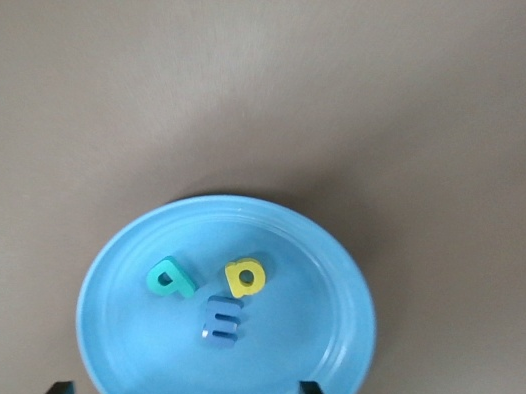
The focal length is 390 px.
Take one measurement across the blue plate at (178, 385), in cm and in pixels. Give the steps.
Actual span: about 19.5 cm
Edge pixels: (76, 325), (374, 325)
Apparent span = 374 - 76 = 298 px
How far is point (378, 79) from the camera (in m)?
0.226
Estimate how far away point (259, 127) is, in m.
0.237
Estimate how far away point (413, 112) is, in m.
0.230
